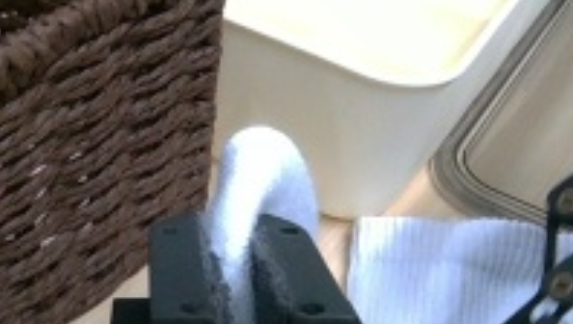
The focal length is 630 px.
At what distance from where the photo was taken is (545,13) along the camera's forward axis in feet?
1.384

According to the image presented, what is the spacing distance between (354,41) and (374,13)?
30mm

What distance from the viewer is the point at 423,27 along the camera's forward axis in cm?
35.2

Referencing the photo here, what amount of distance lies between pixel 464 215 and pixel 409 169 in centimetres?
3.5

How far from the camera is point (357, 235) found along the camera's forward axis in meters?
0.264

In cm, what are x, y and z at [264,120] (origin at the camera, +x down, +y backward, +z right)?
(-1.6, -25.2, -0.9)

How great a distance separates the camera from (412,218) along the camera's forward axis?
27.0 cm

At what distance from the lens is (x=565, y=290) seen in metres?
0.179

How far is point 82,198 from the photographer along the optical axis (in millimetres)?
188

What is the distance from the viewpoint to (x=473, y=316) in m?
0.239

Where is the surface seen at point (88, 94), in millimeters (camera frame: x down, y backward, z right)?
(-18, -161, -52)

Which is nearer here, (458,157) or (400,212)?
(400,212)

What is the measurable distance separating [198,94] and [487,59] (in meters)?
0.128

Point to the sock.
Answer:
(250, 189)

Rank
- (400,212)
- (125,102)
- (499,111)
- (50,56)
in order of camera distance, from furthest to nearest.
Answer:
(499,111), (400,212), (125,102), (50,56)

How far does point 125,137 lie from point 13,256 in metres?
0.049

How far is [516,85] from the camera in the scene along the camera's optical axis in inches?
14.20

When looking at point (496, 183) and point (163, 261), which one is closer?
point (163, 261)
